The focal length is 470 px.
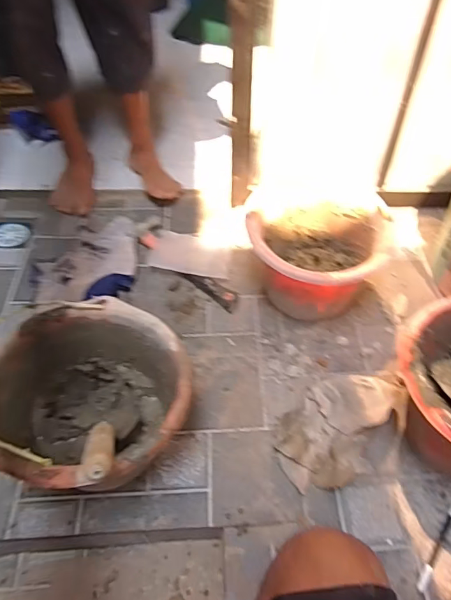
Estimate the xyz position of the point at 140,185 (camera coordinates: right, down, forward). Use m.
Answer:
(-0.219, -0.297, 1.239)

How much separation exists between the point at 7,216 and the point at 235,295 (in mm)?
611

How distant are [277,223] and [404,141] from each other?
35.5 cm

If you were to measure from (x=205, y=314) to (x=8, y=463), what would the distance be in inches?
18.53

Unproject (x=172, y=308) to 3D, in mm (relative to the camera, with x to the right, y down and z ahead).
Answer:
(-108, 18, 984)

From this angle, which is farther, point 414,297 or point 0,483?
point 414,297

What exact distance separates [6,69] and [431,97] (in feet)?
2.966

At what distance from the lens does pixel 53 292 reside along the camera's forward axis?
0.996m

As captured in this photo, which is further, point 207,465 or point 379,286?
point 379,286

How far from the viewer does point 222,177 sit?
1.269 metres

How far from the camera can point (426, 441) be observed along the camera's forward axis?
0.807 m

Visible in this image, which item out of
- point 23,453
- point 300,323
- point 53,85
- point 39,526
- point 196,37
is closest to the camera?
point 23,453

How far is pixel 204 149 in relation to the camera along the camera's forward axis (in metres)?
1.331

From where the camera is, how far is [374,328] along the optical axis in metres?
0.943

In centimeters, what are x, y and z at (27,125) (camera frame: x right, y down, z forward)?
(-54.5, -48.3, 134.5)

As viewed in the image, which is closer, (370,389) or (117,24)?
(370,389)

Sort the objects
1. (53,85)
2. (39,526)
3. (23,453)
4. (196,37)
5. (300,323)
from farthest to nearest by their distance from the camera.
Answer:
(196,37)
(53,85)
(300,323)
(39,526)
(23,453)

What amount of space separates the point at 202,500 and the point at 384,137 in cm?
84.8

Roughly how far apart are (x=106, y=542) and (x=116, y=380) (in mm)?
250

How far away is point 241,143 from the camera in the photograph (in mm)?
1054

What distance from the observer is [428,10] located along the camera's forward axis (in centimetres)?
85.1

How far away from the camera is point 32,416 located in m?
0.766

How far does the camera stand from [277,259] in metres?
0.809
